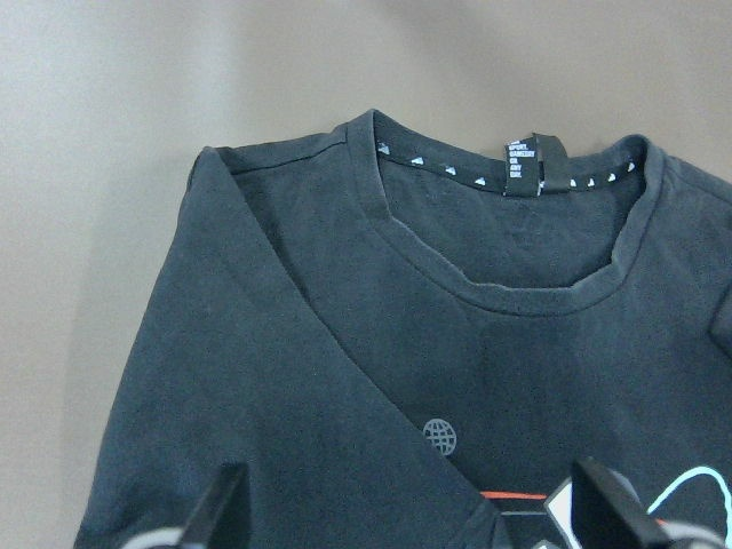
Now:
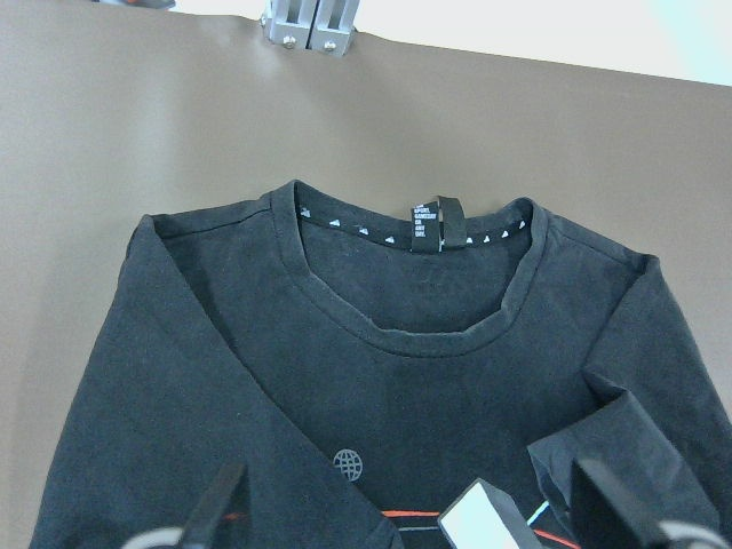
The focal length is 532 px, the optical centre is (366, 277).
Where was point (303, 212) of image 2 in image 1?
[381, 148]
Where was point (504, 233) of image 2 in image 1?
[611, 177]
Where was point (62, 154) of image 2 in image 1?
[113, 80]
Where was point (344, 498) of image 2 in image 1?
[438, 475]
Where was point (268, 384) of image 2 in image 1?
[347, 342]
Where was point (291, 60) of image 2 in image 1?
out of view
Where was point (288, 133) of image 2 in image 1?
[362, 59]
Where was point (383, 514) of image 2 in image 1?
[483, 495]
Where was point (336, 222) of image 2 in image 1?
[419, 160]
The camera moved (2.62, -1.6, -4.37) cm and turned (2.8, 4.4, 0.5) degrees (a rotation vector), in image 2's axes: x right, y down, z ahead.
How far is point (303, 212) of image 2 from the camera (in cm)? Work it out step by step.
In image 1: (381, 148)
Lens distortion: small
Without the rotation = (381, 148) rotated by (-2.8, -4.4, -0.5) degrees = (339, 175)
Disparity in y = 175 - 212 = -37 px
Pixels from centre = 175 - 277 = -102 px
Depth = (focal length * move down - pixels from centre * move ahead) / disparity = (532 * (-1.6) - (-102) * (-4.37)) / (-37) = (-851.2 - 445.74) / (-37) = -1296.94 / (-37) = 35.1 cm
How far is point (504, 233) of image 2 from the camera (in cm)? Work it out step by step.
In image 1: (611, 177)
Lens distortion: small
Without the rotation = (611, 177) rotated by (-2.8, -4.4, -0.5) degrees = (561, 205)
Disparity in x = 561 - 504 = 57 px
Pixels from centre = 561 - 366 = 195 px
Depth = (focal length * move right - pixels from centre * move ahead) / disparity = (532 * 2.62 - 195 * (-4.37)) / 57 = (1393.84 - (-852.15)) / 57 = 2245.99 / 57 = 39.4 cm
